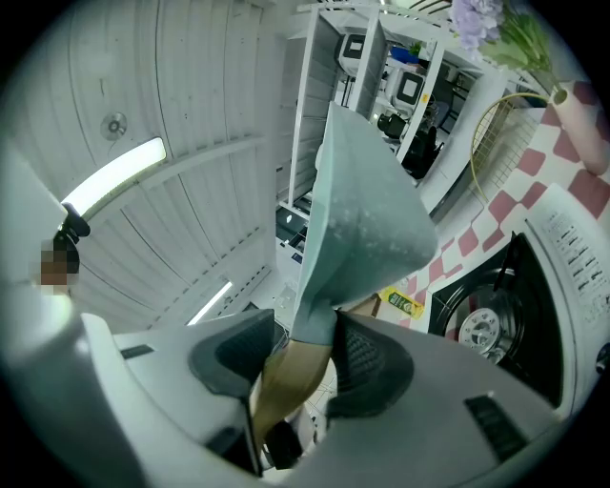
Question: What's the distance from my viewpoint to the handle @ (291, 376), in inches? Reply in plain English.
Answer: The camera sees the handle @ (291, 376) at a depth of 2.6 inches.

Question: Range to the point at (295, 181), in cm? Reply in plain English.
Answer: Seen from the camera, the point at (295, 181) lies at a depth of 149.7 centimeters.

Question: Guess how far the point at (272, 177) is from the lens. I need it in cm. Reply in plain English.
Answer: The point at (272, 177) has a depth from the camera of 242.1 centimeters.

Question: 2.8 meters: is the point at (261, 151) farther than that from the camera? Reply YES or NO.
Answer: NO

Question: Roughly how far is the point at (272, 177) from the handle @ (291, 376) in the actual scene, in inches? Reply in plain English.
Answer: As the crow flies, the point at (272, 177) to the handle @ (291, 376) is 106.9 inches.

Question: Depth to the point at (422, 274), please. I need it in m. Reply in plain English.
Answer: The distance from the camera to the point at (422, 274) is 0.438 meters.

